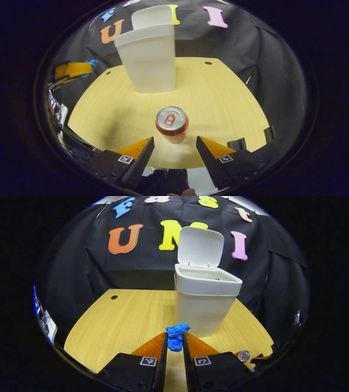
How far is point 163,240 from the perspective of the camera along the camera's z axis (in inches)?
22.00

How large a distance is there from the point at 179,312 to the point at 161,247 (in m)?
0.555

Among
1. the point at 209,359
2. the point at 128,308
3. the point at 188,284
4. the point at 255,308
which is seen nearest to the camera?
the point at 209,359

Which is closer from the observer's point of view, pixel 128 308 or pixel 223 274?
pixel 223 274

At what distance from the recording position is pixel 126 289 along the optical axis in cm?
73.3

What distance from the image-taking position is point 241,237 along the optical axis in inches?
18.83

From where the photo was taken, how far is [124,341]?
0.297 meters

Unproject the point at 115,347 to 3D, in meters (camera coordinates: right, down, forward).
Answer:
(-0.243, 0.247, 0.259)

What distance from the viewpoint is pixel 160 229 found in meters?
0.519

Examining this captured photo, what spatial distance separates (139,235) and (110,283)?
53.7cm

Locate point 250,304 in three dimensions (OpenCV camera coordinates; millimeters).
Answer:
(840, 135, 769)

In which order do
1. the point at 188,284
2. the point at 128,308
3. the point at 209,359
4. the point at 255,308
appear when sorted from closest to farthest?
the point at 209,359, the point at 188,284, the point at 128,308, the point at 255,308

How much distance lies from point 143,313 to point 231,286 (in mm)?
438

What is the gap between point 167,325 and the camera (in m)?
0.413

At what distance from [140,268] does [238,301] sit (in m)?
0.854

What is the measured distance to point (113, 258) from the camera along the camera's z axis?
58.9cm

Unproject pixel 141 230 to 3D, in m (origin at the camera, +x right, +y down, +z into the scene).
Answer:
(-0.249, -0.541, 0.510)

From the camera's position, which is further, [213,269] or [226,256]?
[226,256]

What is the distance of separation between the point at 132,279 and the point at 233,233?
937mm

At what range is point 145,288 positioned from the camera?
0.747 metres

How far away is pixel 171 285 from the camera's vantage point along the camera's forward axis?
740 mm

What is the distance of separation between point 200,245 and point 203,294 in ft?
0.793
